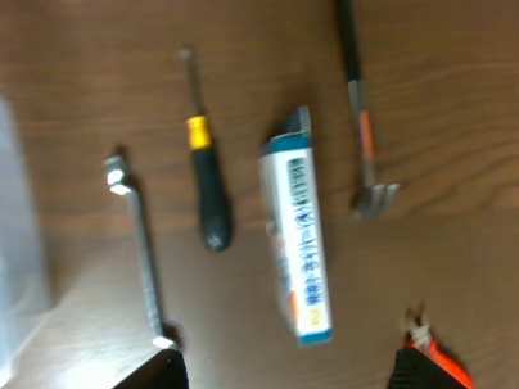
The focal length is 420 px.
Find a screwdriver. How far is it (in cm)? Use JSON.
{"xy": [216, 213], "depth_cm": 30.5}
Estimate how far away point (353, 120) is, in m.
0.333
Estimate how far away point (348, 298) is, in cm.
35.0
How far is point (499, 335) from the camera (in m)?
0.378
